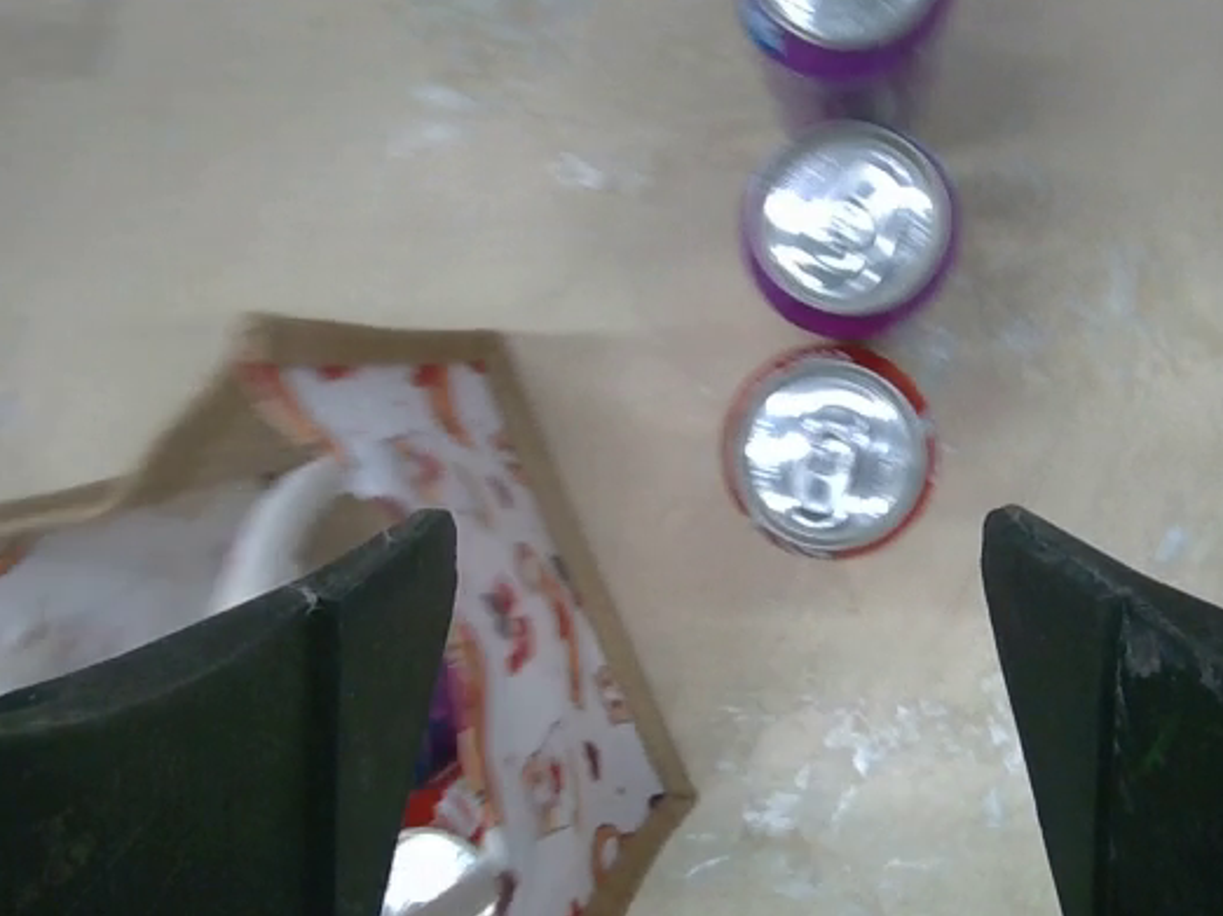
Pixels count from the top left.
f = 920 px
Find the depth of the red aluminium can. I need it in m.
0.26 m.
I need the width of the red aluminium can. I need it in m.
0.06 m.
